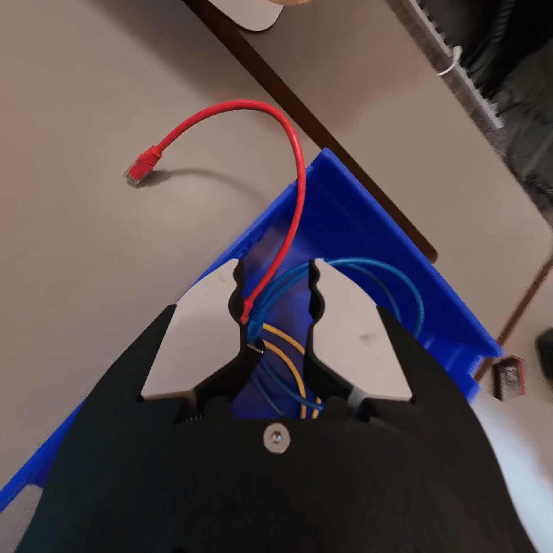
The distance of the black switch at x=256, y=348 from the blue bin at x=374, y=227 is about 129 millimeters.
The distance of pixel x=339, y=337 from pixel x=518, y=71 is about 2006 millimeters.
The distance of pixel x=310, y=415 from pixel x=342, y=393 is about 230 millimeters.
The distance of pixel x=304, y=33 from pixel x=136, y=87 is about 177 millimeters.
The z-distance from the camera to the blue bin at x=374, y=227 is 167 millimeters.
